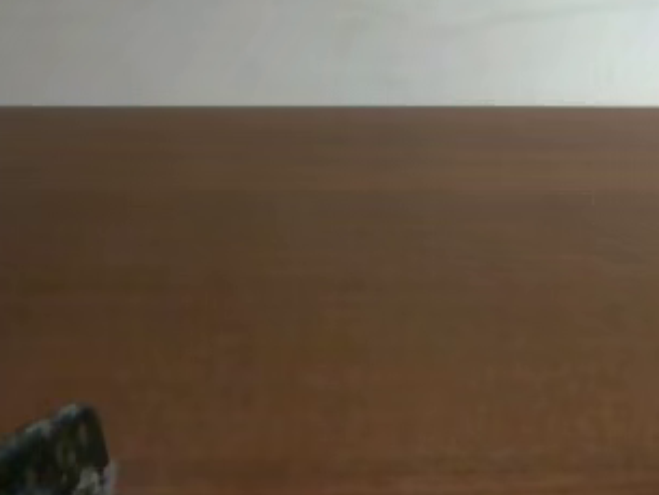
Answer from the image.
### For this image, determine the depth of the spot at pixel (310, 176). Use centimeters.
52.5

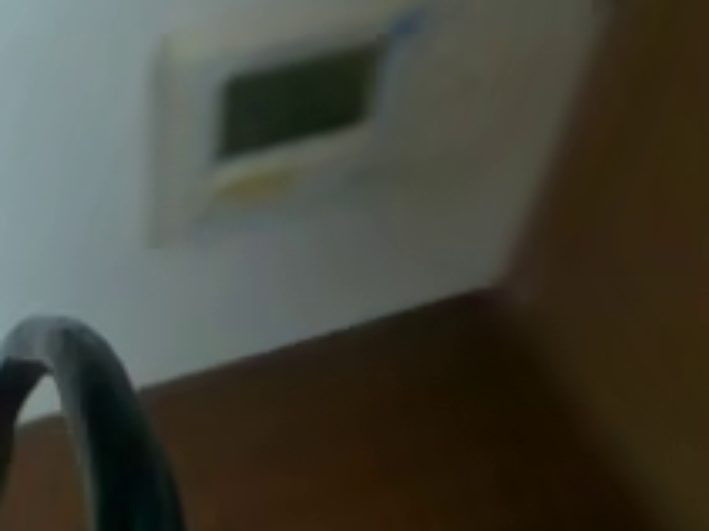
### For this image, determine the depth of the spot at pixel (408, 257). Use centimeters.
68.1

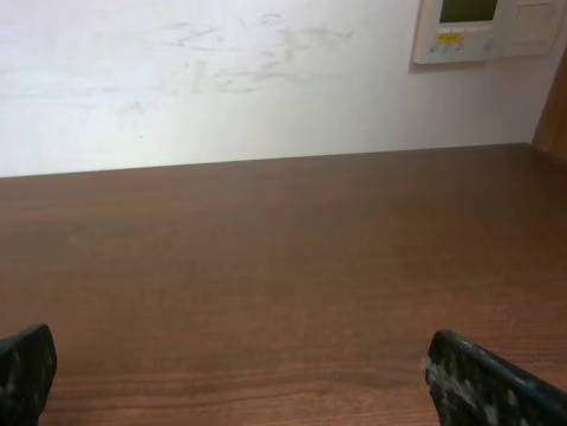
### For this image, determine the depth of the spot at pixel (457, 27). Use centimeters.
58.1

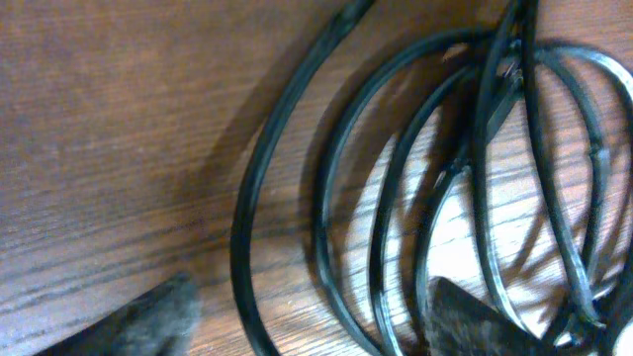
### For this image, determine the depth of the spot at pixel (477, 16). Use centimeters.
12.2

